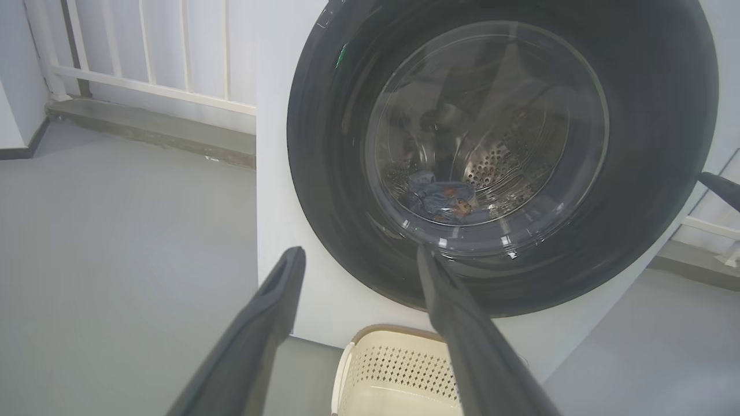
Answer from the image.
(1) Depth check: is the spot at pixel <135, 112> in front of the spot at pixel <354, 394> from the camera's point of view?
Solution: No.
(2) Depth check: is the spot at pixel <181, 363> in front of the spot at pixel <241, 145> from the camera's point of view?
Solution: Yes.
(3) Depth check: is the spot at pixel <145, 331> in front of the spot at pixel <210, 29> from the camera's point of view?
Solution: Yes.
